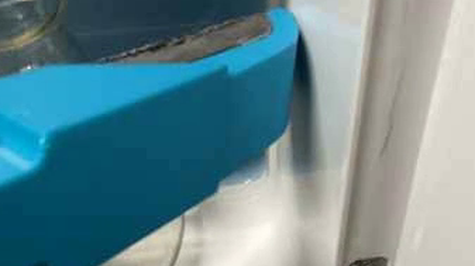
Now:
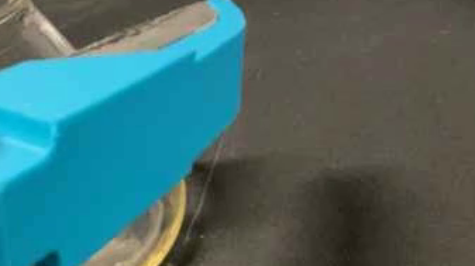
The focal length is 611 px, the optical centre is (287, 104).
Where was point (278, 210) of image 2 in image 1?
out of view
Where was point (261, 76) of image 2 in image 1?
out of view
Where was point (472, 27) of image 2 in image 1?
out of view
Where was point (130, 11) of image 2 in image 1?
out of view
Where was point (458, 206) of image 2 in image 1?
out of view
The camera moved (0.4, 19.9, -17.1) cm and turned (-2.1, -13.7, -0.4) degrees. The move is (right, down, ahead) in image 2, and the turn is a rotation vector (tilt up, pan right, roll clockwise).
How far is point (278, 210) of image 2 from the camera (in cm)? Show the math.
Same point in image 1: out of view, so can't triangulate
Estimated depth ~ 23.1 cm
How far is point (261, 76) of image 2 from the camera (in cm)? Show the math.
Same point in image 1: out of view, so can't triangulate
Estimated depth ~ 29.8 cm
